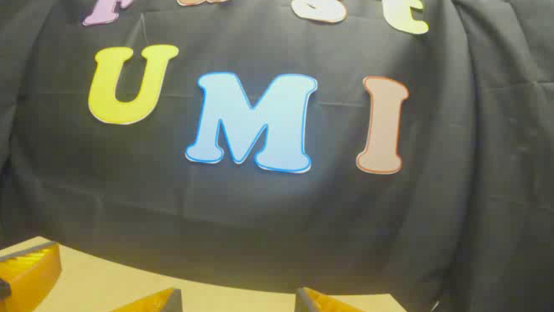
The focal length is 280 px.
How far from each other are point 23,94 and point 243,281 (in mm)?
1123

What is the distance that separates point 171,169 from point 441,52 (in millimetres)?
1027

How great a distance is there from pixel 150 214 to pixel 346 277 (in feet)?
1.987

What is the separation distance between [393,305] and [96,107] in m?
1.097

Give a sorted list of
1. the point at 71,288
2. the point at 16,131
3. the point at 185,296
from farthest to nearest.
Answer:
the point at 16,131
the point at 185,296
the point at 71,288

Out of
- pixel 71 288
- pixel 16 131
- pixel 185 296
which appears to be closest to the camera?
pixel 71 288

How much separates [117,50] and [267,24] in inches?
19.96

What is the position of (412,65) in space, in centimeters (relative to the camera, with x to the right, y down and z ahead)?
(46.3, -34.3, 78.3)

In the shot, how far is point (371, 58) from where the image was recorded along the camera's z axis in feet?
2.562

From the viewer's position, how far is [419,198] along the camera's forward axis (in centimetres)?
72.7

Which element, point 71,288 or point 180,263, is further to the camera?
point 180,263

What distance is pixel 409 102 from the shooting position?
765 millimetres

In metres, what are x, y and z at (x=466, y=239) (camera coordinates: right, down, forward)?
(0.609, 0.279, 0.665)

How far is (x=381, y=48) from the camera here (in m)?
0.788

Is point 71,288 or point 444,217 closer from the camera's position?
point 71,288

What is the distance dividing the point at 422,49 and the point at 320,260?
2.811 ft

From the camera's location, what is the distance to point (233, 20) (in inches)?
30.87

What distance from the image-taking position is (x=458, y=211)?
721 mm

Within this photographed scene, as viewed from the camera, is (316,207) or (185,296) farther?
(316,207)

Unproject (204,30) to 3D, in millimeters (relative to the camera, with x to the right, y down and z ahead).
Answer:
(-222, -465, 773)

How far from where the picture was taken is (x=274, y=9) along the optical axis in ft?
2.612

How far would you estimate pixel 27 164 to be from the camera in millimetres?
653

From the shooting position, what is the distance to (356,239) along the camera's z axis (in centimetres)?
71.5
